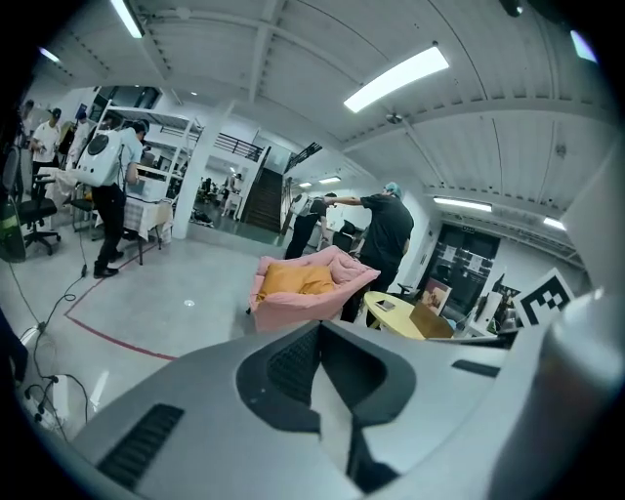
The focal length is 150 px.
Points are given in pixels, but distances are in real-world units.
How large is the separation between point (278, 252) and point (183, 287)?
6.366 feet

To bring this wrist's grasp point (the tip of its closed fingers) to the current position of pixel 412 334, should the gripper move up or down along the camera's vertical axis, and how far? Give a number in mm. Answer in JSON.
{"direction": "down", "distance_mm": 313}

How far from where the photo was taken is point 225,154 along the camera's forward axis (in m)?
5.67

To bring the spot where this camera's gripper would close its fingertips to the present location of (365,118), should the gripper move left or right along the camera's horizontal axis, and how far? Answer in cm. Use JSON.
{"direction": "right", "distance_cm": 78.9}

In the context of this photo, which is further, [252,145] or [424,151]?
[252,145]

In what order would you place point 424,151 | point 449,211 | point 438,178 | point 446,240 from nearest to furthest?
point 424,151
point 438,178
point 449,211
point 446,240

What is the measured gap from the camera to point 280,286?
2.945 feet

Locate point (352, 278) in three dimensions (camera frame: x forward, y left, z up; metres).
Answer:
(0.996, -0.259, -0.210)

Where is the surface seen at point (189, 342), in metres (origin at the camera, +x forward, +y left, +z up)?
(0.708, 0.829, -0.625)

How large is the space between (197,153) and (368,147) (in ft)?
10.15

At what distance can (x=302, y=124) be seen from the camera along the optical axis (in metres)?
2.30

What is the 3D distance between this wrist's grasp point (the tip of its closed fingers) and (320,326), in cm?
1.0

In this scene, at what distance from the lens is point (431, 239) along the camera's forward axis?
3858 millimetres

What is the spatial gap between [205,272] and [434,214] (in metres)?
5.26

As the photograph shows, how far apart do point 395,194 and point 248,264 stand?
7.437 feet

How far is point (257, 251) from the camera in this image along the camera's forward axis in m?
2.79

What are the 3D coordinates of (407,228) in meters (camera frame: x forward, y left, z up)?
(1.180, -0.824, 0.182)

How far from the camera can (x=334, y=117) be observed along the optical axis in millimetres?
2026

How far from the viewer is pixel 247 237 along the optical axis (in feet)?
9.07

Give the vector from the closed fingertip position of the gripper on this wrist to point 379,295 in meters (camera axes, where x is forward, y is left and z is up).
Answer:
(0.796, -0.419, -0.257)

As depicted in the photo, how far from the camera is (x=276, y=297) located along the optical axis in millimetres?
686

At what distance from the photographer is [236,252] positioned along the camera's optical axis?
255.6cm

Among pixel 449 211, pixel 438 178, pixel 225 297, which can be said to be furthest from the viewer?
pixel 449 211

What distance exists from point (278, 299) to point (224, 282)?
4.055ft

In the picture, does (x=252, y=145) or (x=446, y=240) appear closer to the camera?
(x=446, y=240)

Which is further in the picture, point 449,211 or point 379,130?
point 449,211

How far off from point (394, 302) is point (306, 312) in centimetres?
56.7
